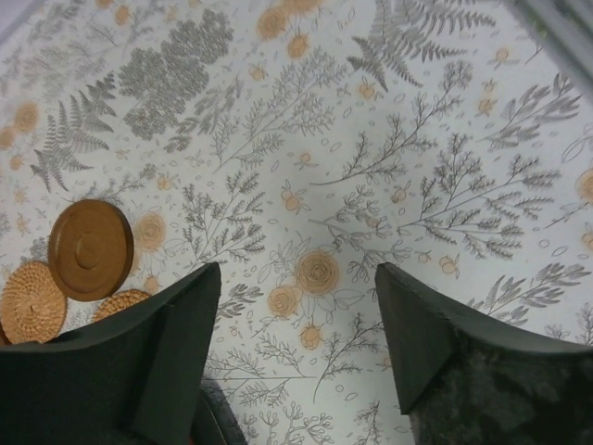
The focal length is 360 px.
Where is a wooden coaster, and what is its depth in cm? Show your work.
Pixel: (91, 241)
Edge pixels: (90, 200), (90, 300)
Span in pixels = 300 - 200 = 100 px
Real span ≈ 10.6 cm
Distance = focal length × real span / span in pixels = 360 × 10.6 / 100 = 38.2 cm
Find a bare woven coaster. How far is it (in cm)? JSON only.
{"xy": [33, 306], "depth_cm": 40.8}
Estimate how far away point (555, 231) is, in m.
0.27
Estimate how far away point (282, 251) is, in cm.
32.8
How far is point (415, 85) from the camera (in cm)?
30.2
